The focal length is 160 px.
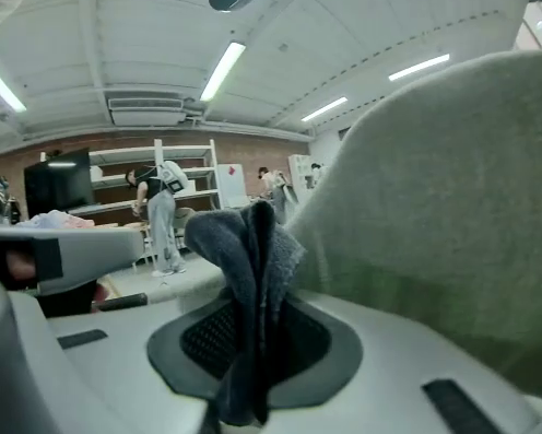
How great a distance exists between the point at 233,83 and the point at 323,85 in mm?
1841

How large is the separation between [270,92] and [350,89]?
1852mm

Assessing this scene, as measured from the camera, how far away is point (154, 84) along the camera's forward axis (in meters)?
1.820

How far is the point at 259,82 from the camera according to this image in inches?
99.20

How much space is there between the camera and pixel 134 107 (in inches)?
75.07

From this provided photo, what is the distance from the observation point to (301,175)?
4.946m

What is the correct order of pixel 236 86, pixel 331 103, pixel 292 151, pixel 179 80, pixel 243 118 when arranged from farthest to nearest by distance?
pixel 292 151 > pixel 243 118 > pixel 331 103 > pixel 236 86 > pixel 179 80

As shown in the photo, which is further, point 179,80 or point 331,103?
point 331,103

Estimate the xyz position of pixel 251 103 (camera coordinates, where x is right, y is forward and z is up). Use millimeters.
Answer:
(-391, 3186, 2504)

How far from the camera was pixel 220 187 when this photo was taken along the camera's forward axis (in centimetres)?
287.9

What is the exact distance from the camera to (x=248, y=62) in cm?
196.6

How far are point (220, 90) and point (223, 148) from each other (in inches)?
58.88

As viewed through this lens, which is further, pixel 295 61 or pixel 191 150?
pixel 191 150

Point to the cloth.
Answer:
[250,249]

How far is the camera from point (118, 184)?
85.78 inches

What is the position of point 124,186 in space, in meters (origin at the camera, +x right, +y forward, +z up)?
(-2.641, 2.324, 0.530)

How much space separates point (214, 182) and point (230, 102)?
1763 millimetres

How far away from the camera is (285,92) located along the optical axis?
2.963 meters
